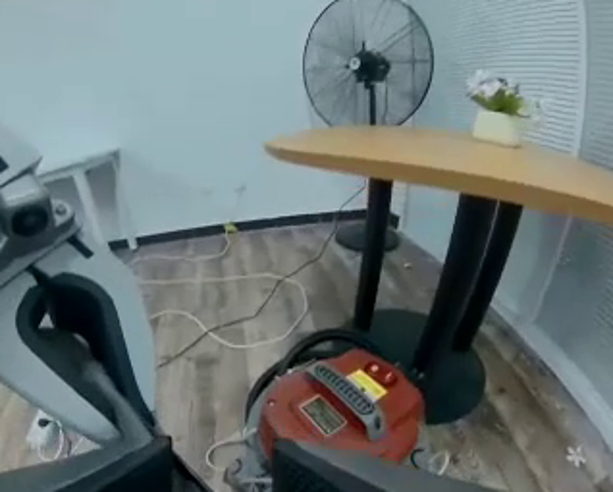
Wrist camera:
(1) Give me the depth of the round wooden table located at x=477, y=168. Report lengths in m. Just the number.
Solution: 0.36
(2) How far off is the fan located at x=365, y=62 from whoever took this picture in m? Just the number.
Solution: 1.53
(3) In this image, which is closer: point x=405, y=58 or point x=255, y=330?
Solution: point x=255, y=330
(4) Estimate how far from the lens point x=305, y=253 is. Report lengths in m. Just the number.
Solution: 1.83
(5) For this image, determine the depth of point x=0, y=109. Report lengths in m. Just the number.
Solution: 1.27
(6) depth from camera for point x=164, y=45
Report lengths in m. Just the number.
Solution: 1.54
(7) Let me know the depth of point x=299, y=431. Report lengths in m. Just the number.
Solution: 0.35
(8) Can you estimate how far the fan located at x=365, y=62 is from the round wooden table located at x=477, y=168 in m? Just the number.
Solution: 1.47
